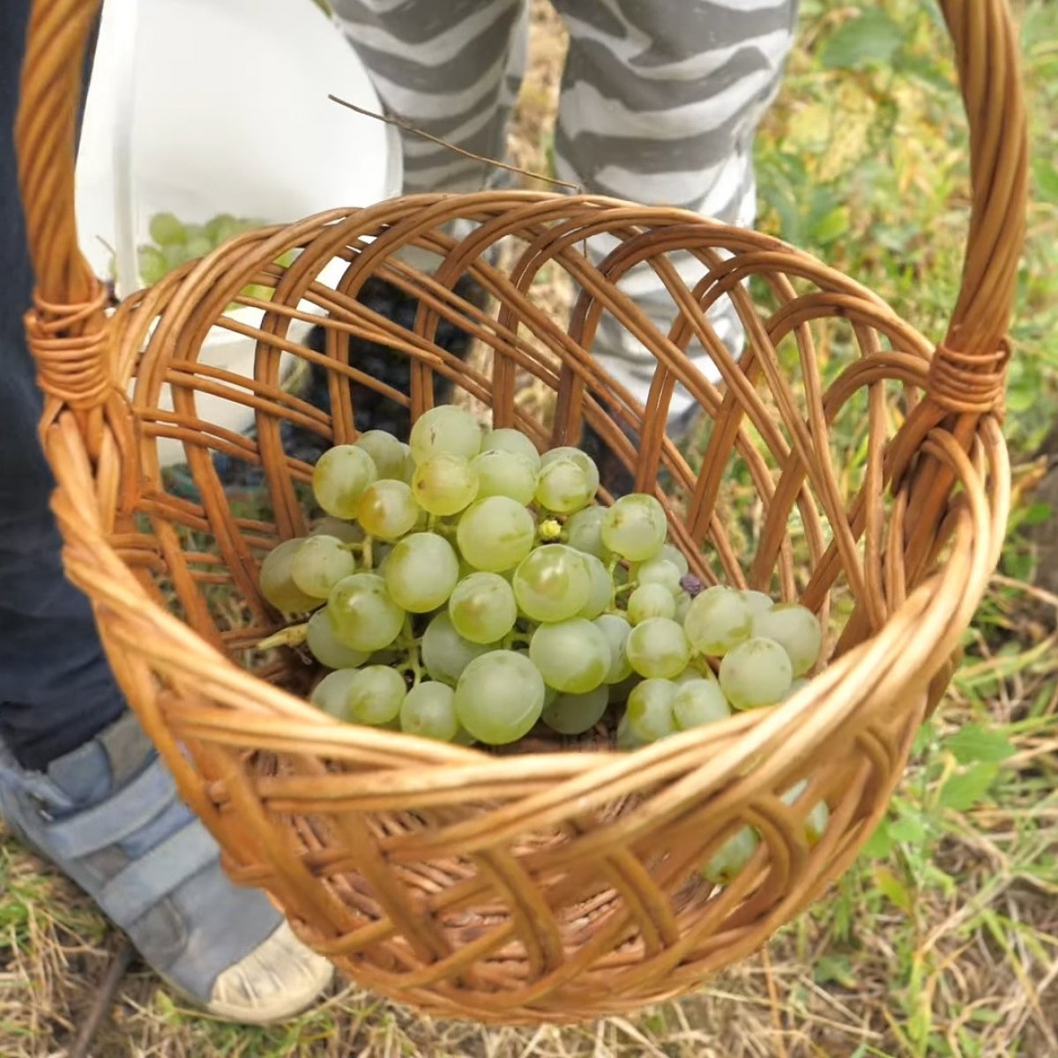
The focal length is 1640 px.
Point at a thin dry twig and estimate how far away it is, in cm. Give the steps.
Location: (451, 146)
Edges: (327, 97), (578, 192)
Span in pixels = sqrt((578 - 327)^2 + (192 - 97)^2) = 268 px
Physical span: about 6.8 cm
Distance = focal length * physical span / span in pixels = 1640 * 6.8 / 268 = 41.6 cm
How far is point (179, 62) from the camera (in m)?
0.595
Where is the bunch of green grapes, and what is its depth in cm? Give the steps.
Location: (518, 596)
Edges: (286, 540), (806, 672)
Span in pixels = sqrt((806 - 286)^2 + (672 - 540)^2) = 536 px
Physical span: about 12.4 cm
Distance = focal length * physical span / span in pixels = 1640 * 12.4 / 536 = 37.9 cm
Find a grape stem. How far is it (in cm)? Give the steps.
Location: (411, 651)
Edges: (404, 618), (416, 686)
Span in pixels = sqrt((416 - 404)^2 + (686 - 618)^2) = 69 px
Physical span: about 1.6 cm
Distance = focal length * physical span / span in pixels = 1640 * 1.6 / 69 = 38.0 cm
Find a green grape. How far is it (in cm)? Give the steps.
Location: (499, 697)
Edges: (481, 741), (517, 654)
Span in pixels = sqrt((517 - 481)^2 + (741 - 654)^2) = 94 px
Physical span: about 2.0 cm
Distance = focal length * physical span / span in pixels = 1640 * 2.0 / 94 = 34.9 cm
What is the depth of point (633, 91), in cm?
46.7
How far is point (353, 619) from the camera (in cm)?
37.3
